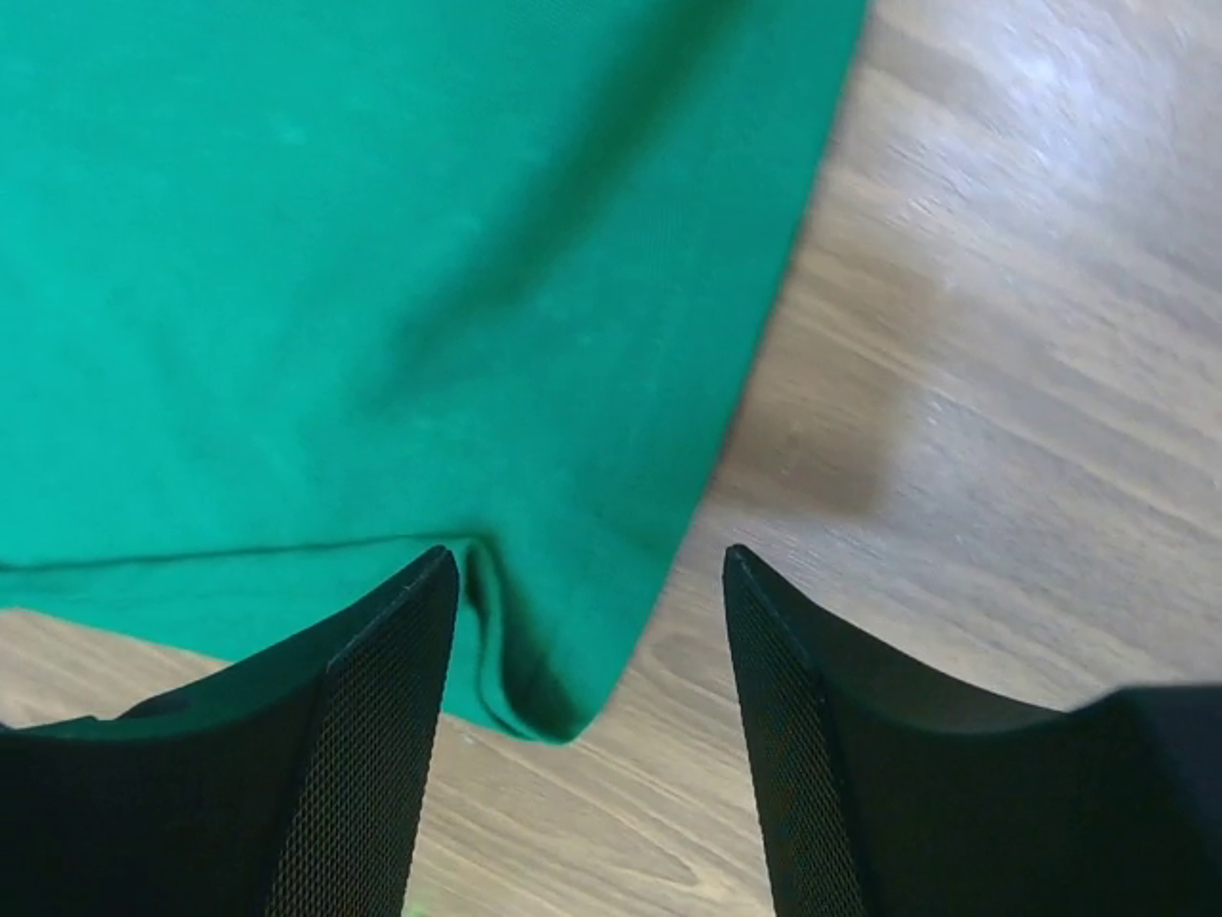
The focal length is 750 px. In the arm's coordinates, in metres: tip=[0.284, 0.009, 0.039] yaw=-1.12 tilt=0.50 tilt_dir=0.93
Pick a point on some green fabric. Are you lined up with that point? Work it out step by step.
Green fabric: pixel (375, 281)
Spot straight below the gripper: (616, 502)
Offset right in the picture ≈ -0.053 m
Offset up in the picture ≈ 0.048 m
Picture right, in the arm's axes = (cos(yaw), sin(yaw)) = (cos(-1.12), sin(-1.12)) = (0.436, -0.900)
Picture up, in the arm's axes = (-sin(yaw), cos(yaw)) = (0.900, 0.436)
Move = offset right × picture right + offset up × picture up = -0.053 × (0.436, -0.900) + 0.048 × (0.900, 0.436) = (0.020, 0.069) m
Target = tip + move = (0.284, 0.009) + (0.020, 0.069) = (0.304, 0.078) m
Distance to move = √(0.020² + 0.069²) = 0.072 m
Lined up (within 0.02 m)? 0.072 ≥ 0.02, so no
